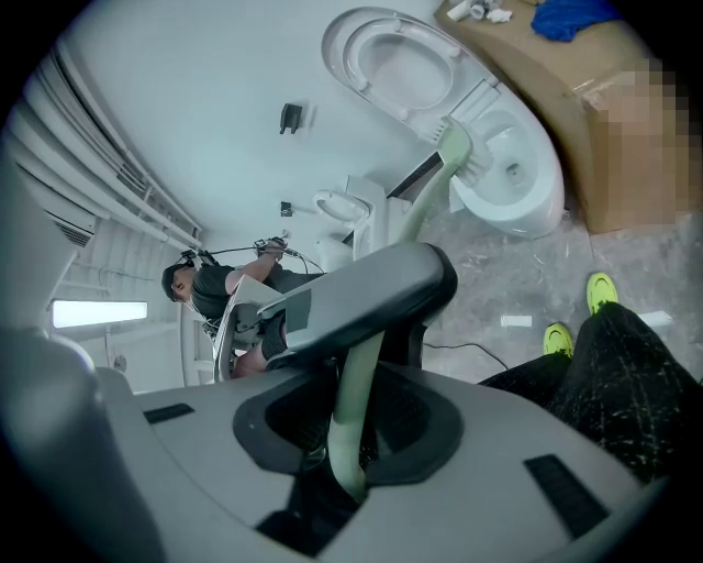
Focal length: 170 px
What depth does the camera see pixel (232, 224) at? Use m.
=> 2.234 meters.
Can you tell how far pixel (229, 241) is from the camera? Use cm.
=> 251.5 centimeters.
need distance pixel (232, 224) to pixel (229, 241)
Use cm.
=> 43.8 centimeters.
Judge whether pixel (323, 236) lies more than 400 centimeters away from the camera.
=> No.
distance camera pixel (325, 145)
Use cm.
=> 104.3 centimeters.
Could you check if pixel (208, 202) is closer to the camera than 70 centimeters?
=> No.
